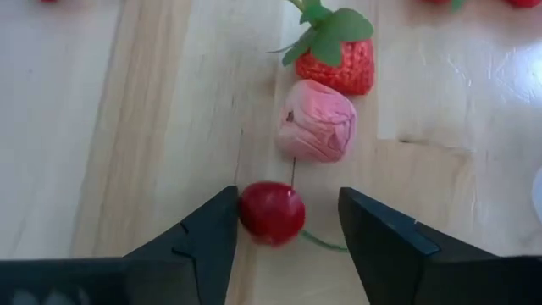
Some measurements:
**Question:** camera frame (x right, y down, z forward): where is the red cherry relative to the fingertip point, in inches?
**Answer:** [-0.4, 0.1, -0.6]

